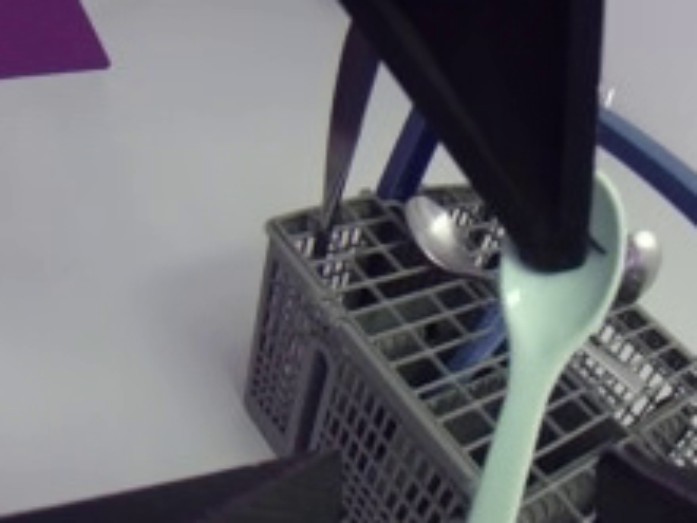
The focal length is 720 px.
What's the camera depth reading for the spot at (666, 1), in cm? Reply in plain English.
Seen from the camera, the spot at (666, 1) lies at a depth of 74.9 centimetres.
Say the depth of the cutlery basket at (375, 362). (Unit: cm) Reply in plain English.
From where the picture was taken, the cutlery basket at (375, 362) is about 26.4 centimetres away.
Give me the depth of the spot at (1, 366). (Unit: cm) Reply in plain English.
The estimated depth of the spot at (1, 366) from the camera is 36.5 centimetres.
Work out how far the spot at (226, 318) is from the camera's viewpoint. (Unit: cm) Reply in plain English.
The spot at (226, 318) appears at a camera distance of 43.6 centimetres.
